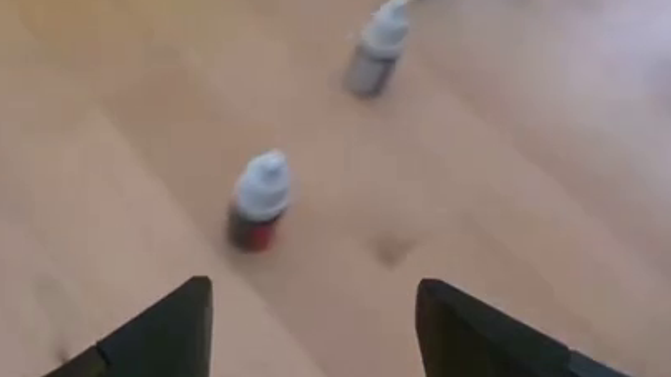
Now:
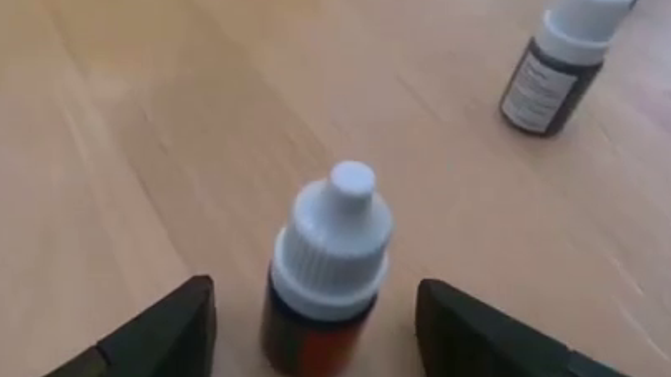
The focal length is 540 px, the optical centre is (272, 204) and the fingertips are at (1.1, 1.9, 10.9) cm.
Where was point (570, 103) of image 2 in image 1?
[384, 77]
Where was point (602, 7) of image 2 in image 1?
[395, 29]
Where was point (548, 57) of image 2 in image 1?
[369, 55]
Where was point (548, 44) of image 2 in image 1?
[368, 48]
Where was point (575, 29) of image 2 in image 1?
[381, 41]
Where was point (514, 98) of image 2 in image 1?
[351, 77]
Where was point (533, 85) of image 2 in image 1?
[361, 71]
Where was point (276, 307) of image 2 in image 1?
[239, 217]
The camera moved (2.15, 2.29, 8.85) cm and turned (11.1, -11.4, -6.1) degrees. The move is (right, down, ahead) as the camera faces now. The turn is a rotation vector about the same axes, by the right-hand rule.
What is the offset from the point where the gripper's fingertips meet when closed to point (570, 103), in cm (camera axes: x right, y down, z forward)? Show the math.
In image 1: (384, 77)
Lens distortion: small
Without the rotation = (384, 77) rotated by (-11.1, 11.4, 6.1) degrees = (506, 198)
Disparity in y = 198 - 103 = 95 px
Pixels from centre = 198 - 204 = -6 px
Depth = (focal length * move down - pixels from centre * move ahead) / disparity = (540 * 2.29 - (-6) * 8.85) / 95 = (1236.6 - (-53.1)) / 95 = 1289.7 / 95 = 13.6 cm
Right of the camera = (x - centre x) * depth / focal length = (570 - 272) * 13.6 / 540 = 7.5 cm
Down from the camera = (y - centre y) * depth / focal length = (103 - 204) * 13.6 / 540 = -2.5 cm
Offset = (right, down, depth) - fingertips = (7.5, -2.5, 13.6) - (1.1, 1.9, 10.9) = (6.4, -4.4, 2.7) cm
If I closed now, would that point be between the fingertips? no
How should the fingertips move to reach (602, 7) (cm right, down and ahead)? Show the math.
In image 1: (395, 29)
Lens distortion: small
Without the rotation = (395, 29) rotated by (-11.1, 11.4, 6.1) degrees = (521, 151)
Disparity in y = 151 - 7 = 144 px
Pixels from centre = 151 - 204 = -53 px
Depth = (focal length * move down - pixels from centre * move ahead) / disparity = (540 * 2.29 - (-53) * 8.85) / 144 = (1236.6 - (-469.05)) / 144 = 1705.65 / 144 = 11.8 cm
Right of the camera = (x - centre x) * depth / focal length = (602 - 272) * 11.8 / 540 = 7.2 cm
Down from the camera = (y - centre y) * depth / focal length = (7 - 204) * 11.8 / 540 = -4.3 cm
Offset = (right, down, depth) - fingertips = (7.2, -4.3, 11.8) - (1.1, 1.9, 10.9) = (6.1, -6.2, 0.9) cm
If I closed now, would that point be between the fingertips? no
